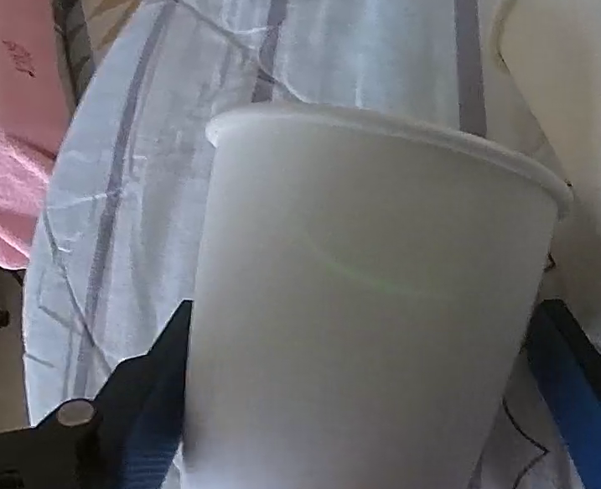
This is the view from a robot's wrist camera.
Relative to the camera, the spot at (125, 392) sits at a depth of 85 mm.
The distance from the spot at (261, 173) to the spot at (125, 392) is 46 mm.
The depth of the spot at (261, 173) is 75 mm.
